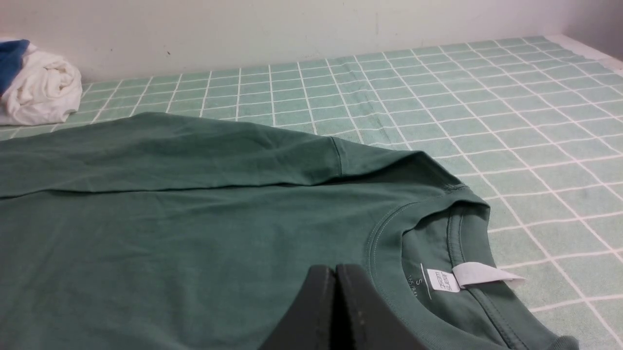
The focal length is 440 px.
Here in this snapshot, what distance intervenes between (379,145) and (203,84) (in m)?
0.336

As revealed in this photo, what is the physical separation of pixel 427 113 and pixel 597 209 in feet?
0.758

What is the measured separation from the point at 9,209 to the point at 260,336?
0.971ft

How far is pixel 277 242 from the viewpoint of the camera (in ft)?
1.188

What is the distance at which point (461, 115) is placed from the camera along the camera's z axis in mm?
542

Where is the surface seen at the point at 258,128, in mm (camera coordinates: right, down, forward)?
(-68, -60, 482)

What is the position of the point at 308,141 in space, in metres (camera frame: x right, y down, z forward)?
(-0.013, -0.044, 0.459)

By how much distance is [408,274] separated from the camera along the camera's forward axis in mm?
319

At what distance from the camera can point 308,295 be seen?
0.315 feet

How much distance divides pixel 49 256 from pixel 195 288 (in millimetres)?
134

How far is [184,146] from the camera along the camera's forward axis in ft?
1.600

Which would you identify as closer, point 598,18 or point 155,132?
point 155,132

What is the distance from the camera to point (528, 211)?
1.232 feet

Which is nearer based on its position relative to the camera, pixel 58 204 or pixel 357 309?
pixel 357 309

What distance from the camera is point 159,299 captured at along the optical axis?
31.9 centimetres

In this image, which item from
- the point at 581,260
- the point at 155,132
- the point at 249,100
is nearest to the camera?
the point at 581,260

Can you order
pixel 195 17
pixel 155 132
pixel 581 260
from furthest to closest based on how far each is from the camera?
pixel 195 17 > pixel 155 132 > pixel 581 260

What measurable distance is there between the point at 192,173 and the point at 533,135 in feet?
1.214

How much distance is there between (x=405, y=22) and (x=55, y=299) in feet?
2.108

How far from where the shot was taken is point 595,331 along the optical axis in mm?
273

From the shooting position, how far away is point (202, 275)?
0.336 metres

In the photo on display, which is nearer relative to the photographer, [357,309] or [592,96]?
[357,309]

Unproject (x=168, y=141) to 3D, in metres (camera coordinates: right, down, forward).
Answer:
(-0.171, -0.047, 0.495)
